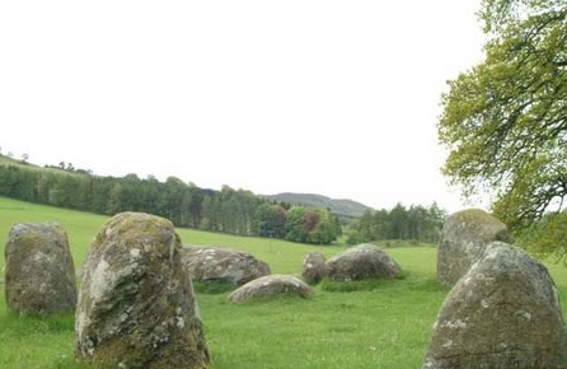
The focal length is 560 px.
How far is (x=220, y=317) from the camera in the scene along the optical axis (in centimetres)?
1203

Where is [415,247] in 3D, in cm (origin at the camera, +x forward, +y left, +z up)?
(2435, -563, -274)

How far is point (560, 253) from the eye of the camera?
11.4 m

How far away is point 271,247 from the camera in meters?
20.1

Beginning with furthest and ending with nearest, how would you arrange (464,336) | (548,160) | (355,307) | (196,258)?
(196,258), (355,307), (548,160), (464,336)

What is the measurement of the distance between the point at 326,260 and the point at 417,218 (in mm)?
10779

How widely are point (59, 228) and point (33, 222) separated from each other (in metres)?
0.52

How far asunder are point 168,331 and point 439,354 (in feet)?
9.10

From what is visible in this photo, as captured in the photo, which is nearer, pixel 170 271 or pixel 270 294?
pixel 170 271

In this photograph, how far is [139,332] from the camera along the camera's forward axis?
5.76m

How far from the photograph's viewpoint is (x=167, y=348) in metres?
5.74

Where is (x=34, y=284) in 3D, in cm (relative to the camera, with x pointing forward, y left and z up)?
(994, 464, -185)

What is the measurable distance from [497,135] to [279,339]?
19.1ft

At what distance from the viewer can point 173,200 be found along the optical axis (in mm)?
14929

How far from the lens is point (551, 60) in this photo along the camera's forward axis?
1068cm

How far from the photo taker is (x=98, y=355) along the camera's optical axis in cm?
576

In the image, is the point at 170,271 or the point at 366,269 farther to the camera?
the point at 366,269

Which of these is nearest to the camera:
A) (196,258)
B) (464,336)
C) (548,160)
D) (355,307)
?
(464,336)

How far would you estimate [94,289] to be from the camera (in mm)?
5965

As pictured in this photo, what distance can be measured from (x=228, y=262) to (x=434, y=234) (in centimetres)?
1430

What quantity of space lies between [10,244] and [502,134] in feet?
31.9

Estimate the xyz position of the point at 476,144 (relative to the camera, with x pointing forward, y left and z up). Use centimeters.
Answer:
(1147, -378, 76)

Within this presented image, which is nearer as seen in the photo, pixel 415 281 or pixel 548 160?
pixel 548 160
